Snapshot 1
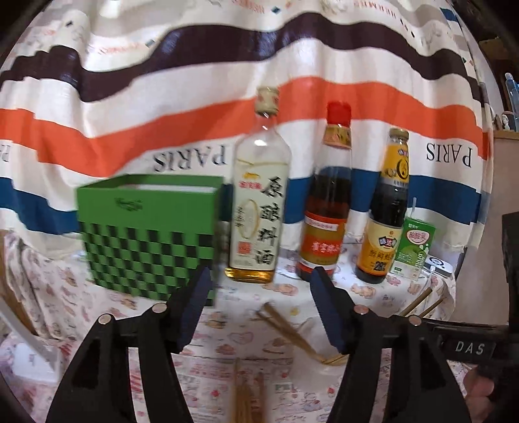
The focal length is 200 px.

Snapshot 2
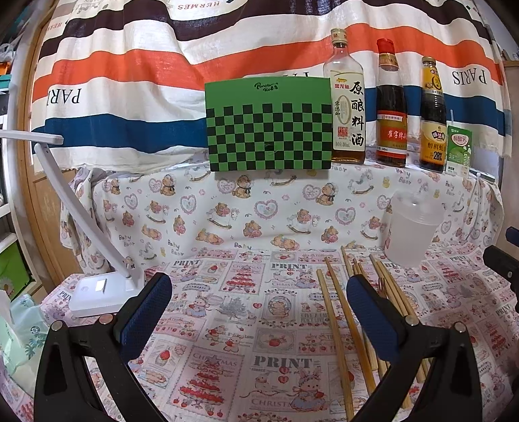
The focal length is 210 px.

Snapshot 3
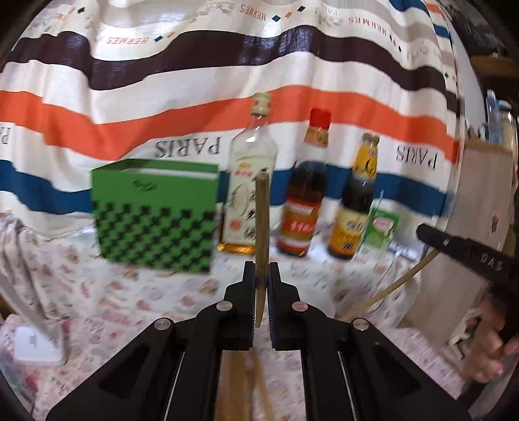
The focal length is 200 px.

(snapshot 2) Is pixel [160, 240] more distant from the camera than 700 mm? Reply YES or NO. NO
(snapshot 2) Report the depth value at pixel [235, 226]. About 340 mm
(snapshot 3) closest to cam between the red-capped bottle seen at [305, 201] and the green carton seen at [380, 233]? The red-capped bottle
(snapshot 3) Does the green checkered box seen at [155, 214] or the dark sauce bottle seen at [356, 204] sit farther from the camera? The dark sauce bottle
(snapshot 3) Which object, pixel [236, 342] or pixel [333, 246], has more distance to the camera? Pixel [333, 246]
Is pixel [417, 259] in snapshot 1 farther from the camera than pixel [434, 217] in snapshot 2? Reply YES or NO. YES
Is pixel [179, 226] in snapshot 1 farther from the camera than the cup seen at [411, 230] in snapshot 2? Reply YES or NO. NO
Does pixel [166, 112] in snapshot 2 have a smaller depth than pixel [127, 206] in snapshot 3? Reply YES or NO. NO
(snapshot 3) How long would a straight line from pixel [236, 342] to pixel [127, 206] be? About 216 mm
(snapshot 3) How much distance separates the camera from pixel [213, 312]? About 75 mm
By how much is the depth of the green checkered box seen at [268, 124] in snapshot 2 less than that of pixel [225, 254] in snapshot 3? 54 mm
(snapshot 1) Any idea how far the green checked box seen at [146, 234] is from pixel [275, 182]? About 150 mm
